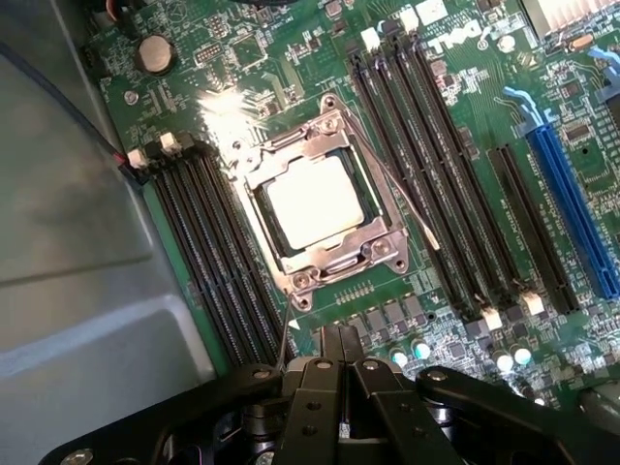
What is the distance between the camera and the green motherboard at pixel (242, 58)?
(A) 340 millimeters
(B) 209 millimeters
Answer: (B) 209 millimeters
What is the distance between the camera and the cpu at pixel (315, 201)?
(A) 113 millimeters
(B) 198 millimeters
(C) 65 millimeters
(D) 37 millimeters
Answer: (B) 198 millimeters
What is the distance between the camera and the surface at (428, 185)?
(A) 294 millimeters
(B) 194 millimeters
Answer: (B) 194 millimeters
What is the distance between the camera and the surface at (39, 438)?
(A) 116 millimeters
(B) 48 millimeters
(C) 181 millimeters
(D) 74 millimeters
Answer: (A) 116 millimeters
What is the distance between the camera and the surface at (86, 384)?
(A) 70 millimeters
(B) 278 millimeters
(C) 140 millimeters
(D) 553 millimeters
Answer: (C) 140 millimeters
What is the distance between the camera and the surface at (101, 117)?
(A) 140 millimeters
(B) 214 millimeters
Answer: (B) 214 millimeters
